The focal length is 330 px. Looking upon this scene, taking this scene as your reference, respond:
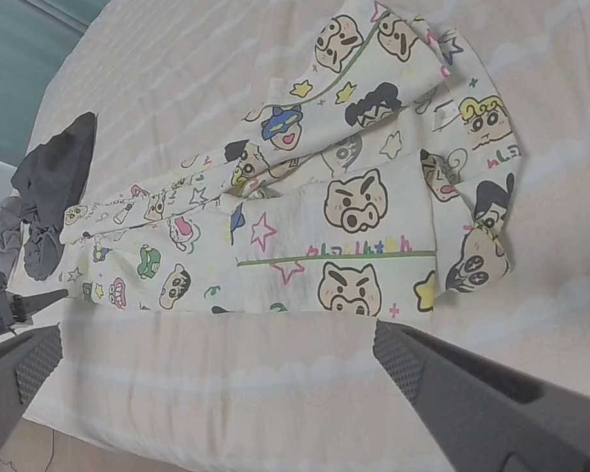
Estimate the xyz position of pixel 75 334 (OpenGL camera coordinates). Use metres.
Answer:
(-0.338, -0.175, -0.462)

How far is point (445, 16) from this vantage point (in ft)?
0.778

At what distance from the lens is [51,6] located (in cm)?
113.6

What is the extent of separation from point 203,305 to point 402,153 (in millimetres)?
216

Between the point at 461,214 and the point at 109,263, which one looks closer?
the point at 461,214

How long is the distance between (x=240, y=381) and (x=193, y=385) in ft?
0.193

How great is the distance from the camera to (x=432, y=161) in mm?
213

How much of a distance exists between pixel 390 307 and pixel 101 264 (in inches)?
15.18

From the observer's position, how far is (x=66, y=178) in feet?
1.867

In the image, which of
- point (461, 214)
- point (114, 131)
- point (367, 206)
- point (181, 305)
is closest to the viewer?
point (461, 214)

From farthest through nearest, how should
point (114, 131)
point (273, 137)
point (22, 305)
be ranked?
point (114, 131), point (22, 305), point (273, 137)

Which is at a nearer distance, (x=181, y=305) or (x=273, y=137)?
(x=273, y=137)

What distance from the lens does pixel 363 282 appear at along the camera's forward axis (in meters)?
0.227

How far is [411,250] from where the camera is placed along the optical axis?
0.657 feet

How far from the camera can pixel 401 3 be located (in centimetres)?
26.3

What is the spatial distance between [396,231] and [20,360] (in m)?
0.196

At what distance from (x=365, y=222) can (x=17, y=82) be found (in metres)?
2.359

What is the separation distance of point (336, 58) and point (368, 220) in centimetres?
14.5

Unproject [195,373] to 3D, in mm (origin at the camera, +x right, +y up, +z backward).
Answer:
(-91, -136, -312)

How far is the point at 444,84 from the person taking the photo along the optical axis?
0.776ft

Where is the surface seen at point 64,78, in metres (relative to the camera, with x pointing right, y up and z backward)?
(-0.923, 0.619, -1.038)

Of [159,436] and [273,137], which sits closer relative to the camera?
[273,137]

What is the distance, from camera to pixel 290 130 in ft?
0.901
